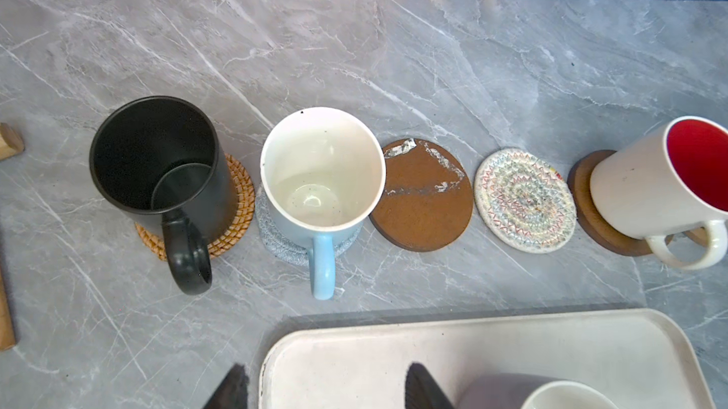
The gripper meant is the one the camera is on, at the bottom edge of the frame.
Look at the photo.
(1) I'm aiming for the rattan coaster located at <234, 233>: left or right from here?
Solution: It's left for the rattan coaster located at <234, 233>.
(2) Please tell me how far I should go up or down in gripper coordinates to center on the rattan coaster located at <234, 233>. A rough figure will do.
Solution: It's 8cm down.
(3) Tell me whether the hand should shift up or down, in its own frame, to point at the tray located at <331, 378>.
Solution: In the gripper's frame, the vertical direction toward the tray located at <331, 378> is down.
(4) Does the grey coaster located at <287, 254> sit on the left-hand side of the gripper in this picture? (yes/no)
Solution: Yes
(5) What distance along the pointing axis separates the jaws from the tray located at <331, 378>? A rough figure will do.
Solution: 12cm more.
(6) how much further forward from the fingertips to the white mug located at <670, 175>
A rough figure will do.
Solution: Roughly 18cm ahead of the tips.
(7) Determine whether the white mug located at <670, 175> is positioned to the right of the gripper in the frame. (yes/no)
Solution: Yes
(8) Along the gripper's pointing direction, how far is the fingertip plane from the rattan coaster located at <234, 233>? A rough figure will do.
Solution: Approximately 20cm.
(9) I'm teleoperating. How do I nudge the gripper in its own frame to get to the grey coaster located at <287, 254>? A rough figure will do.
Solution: It's 3cm left, 10cm down and 19cm forward in the gripper's frame.
